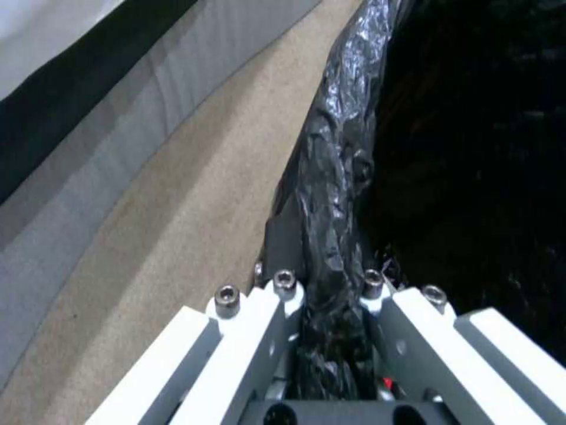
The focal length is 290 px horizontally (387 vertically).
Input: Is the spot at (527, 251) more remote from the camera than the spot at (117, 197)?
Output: No
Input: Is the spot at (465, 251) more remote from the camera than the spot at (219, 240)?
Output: No
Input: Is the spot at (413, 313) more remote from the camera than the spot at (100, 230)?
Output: No
